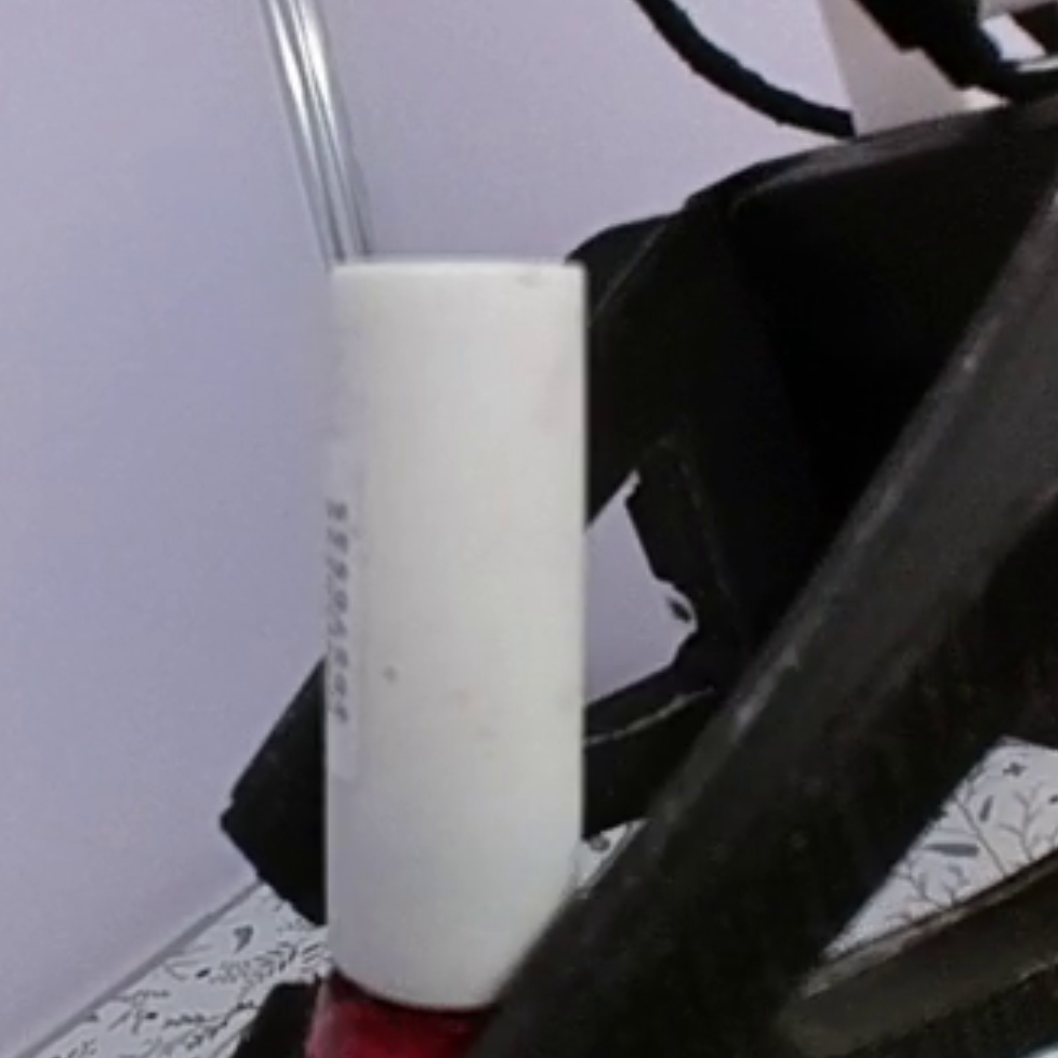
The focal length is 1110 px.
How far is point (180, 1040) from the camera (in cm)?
52.9
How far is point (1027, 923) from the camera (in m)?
0.063
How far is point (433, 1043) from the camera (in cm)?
6.2
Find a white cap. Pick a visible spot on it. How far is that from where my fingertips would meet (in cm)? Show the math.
Where the fingertips would meet: at (449, 1029), depth: about 9.4 cm
White cap: at (462, 355), depth: about 5.7 cm
Ahead = object depth - fingertip depth = 5.7 - 9.4 = -3.7 cm
Right of the fingertips: about 0.0 cm
Down from the fingertips: about -5.8 cm
Distance = sqrt(ahead^2 + right^2 + down^2) = sqrt((-3.7)^2 + 0.0^2 + (-5.8)^2) = 6.9 cm
